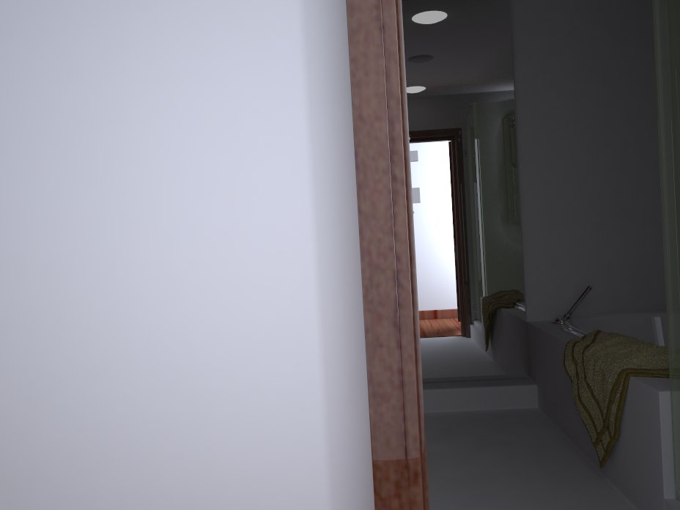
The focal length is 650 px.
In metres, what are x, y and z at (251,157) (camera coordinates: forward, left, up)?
(1.12, 0.15, 0.17)

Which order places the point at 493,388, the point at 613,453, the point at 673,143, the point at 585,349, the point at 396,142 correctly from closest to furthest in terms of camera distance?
the point at 396,142
the point at 673,143
the point at 613,453
the point at 585,349
the point at 493,388

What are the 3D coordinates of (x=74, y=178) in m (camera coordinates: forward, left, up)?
(1.14, 0.47, 0.13)

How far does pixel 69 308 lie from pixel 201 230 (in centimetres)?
27

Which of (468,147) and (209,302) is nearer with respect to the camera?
(209,302)

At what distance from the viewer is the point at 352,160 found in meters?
1.11

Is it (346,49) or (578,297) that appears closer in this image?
(346,49)

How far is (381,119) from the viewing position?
106 cm

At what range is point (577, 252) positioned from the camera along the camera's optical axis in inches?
145

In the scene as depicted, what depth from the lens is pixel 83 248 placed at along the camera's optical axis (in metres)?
1.15

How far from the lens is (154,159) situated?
113 cm

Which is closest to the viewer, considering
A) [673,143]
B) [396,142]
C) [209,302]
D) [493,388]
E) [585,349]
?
[396,142]

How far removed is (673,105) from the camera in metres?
1.88

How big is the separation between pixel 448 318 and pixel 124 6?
288 cm

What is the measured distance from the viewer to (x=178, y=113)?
1.13 m

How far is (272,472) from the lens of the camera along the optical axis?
1.13 metres

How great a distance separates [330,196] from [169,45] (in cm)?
38

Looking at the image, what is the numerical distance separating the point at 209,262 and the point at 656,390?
1507 millimetres

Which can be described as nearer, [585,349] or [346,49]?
[346,49]

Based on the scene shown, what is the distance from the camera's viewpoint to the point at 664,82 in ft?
6.26

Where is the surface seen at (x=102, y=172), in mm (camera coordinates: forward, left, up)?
(1142, 415, 144)

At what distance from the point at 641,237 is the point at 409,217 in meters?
3.02

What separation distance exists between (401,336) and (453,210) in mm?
2724
